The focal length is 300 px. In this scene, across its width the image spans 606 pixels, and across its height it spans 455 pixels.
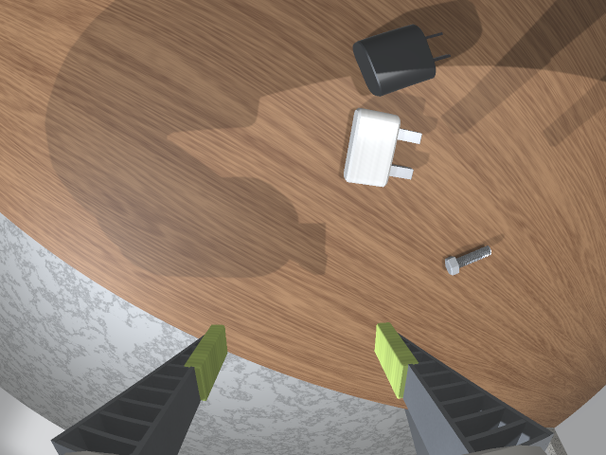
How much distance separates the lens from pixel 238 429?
192.5 cm

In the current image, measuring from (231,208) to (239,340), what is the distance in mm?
122

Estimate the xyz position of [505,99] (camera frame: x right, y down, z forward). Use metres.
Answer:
(0.132, -0.084, 0.153)

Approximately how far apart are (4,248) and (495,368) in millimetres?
2166

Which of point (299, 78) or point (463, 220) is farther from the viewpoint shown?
point (463, 220)

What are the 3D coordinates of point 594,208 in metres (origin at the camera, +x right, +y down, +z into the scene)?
(0.278, -0.019, 0.192)

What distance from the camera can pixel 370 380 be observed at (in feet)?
0.902

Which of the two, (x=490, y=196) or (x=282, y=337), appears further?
(x=282, y=337)

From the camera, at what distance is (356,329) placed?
0.237 metres

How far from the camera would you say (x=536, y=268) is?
219 mm

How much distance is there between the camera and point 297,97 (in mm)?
155

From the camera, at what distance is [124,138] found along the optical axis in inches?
6.30

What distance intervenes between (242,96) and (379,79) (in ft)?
0.243

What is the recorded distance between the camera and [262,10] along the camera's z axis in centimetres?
13.2

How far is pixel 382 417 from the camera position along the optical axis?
74.36 inches

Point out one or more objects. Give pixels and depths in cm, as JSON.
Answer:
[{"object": "bolt", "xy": [466, 259], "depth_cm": 19.9}, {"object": "charger", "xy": [396, 59], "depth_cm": 12.2}]

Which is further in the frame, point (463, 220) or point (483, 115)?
point (463, 220)

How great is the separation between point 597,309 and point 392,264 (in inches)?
14.14
